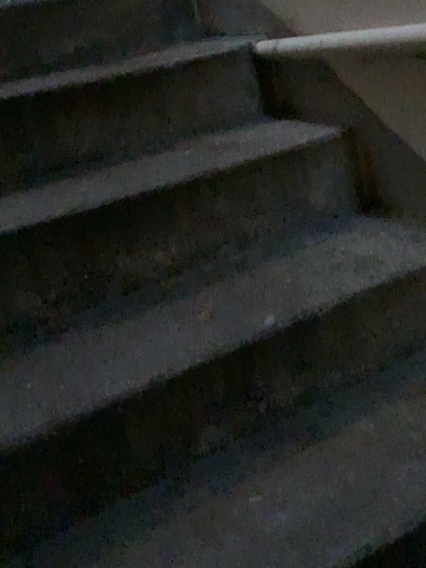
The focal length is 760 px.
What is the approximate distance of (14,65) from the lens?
1.82m

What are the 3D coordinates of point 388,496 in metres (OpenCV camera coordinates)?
(0.24, 0.29, 1.04)

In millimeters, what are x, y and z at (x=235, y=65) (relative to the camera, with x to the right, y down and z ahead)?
(53, -515, 1757)

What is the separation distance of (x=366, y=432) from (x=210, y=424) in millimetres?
245

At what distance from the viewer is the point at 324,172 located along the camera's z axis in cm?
156

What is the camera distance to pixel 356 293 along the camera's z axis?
1.26m

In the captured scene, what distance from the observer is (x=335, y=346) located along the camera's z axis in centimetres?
127

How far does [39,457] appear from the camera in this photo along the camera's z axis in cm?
106

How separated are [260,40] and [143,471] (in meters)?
1.00

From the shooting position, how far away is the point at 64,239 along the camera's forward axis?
134 centimetres

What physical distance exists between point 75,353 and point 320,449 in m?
0.41

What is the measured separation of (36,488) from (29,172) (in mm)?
722

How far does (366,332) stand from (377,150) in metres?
0.45

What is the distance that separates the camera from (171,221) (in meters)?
1.42

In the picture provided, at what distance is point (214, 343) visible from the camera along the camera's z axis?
1180 mm

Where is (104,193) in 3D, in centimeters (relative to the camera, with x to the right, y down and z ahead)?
(-20, -17, 139)

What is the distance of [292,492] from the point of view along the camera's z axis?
108 cm

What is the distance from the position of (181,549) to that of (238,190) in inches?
27.9
